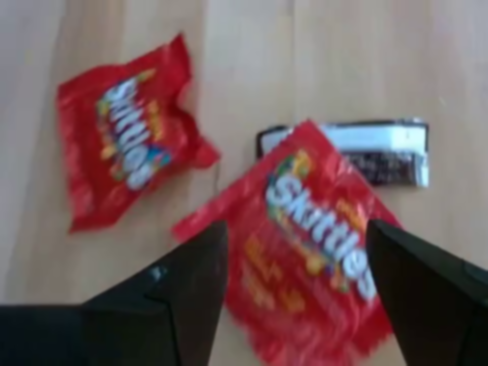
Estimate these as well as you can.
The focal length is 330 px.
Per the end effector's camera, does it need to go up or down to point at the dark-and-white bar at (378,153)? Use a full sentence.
The gripper, to aim squarely at the dark-and-white bar at (378,153), must move in the image up.
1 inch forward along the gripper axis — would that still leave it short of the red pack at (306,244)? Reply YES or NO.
NO.
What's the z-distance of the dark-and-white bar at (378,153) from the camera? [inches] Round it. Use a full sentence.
The estimated depth of the dark-and-white bar at (378,153) from the camera is 5 inches.
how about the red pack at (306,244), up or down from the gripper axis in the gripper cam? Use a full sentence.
In my own camera frame, to point at the red pack at (306,244) I have to go down.
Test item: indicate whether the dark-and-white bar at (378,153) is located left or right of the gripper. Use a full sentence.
Measured against the claw, the dark-and-white bar at (378,153) lies right.
